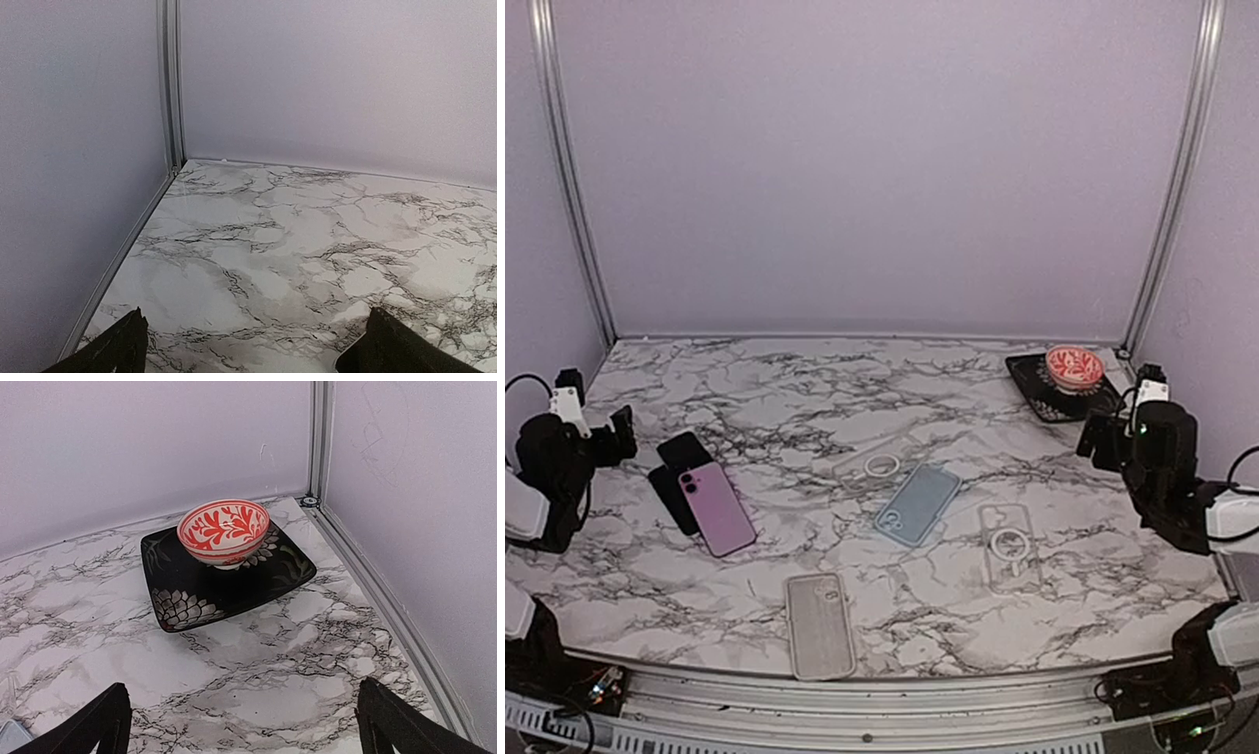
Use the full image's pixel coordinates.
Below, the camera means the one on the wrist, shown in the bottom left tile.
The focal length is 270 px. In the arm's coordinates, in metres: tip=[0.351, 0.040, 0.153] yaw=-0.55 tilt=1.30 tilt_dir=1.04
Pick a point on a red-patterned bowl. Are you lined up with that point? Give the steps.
Red-patterned bowl: at (224, 530)
Where the gripper would land if lowered vertically: (255, 753)
Error right in the image ≈ -0.033 m
Error up in the image ≈ 0.278 m
Image right, in the arm's axes = (cos(yaw), sin(yaw)) = (cos(-0.55), sin(-0.55)) = (0.853, -0.523)
Image up, in the arm's axes = (-sin(yaw), cos(yaw)) = (0.523, 0.853)
Move = error right × image right + error up × image up = -0.033 × (0.853, -0.523) + 0.278 × (0.523, 0.853) = (0.117, 0.254) m
Goal = tip + move = (0.351, 0.040) + (0.117, 0.254) = (0.468, 0.294) m
Distance to move = √(0.117² + 0.254²) = 0.280 m
Lined up (within 0.02 m)? 0.280 ≥ 0.02, so no
